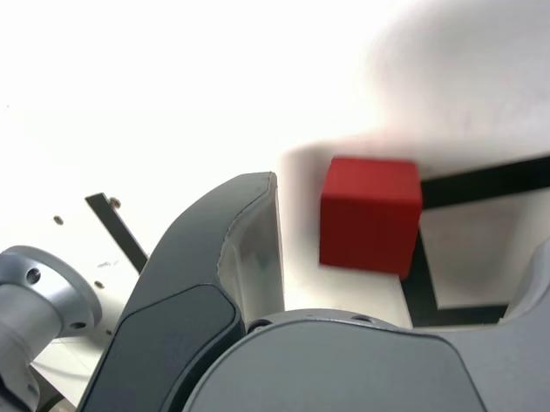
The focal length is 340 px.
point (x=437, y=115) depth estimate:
0.150 metres.
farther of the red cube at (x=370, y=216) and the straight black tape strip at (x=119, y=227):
The straight black tape strip.
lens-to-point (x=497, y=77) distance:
0.137 metres.
